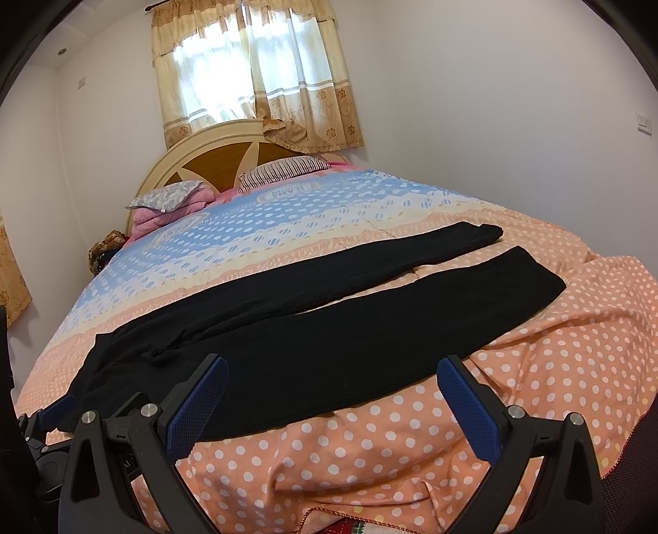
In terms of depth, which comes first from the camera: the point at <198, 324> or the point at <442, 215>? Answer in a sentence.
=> The point at <198, 324> is nearer.
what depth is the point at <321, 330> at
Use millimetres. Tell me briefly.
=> 305 millimetres.
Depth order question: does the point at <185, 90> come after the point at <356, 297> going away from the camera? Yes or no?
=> yes
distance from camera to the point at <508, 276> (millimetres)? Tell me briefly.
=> About 313 millimetres from the camera.
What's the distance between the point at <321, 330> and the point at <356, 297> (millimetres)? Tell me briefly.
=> 70 millimetres
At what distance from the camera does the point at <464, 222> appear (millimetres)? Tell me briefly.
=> Maybe 496 millimetres.
